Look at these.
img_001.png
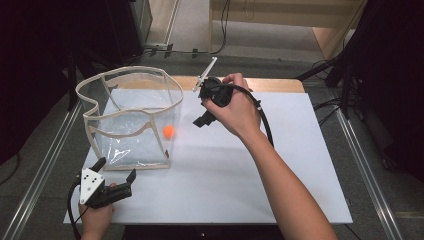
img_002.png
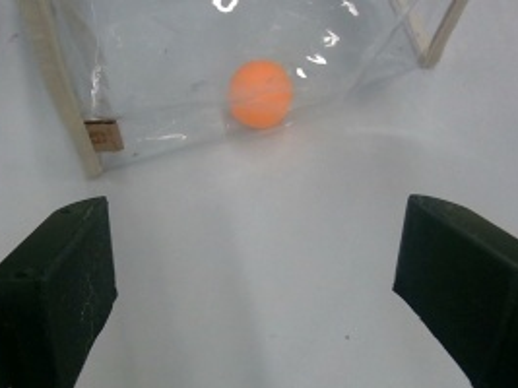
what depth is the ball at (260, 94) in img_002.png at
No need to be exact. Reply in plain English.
The ball at (260, 94) in img_002.png has a depth from the camera of 289 millimetres.
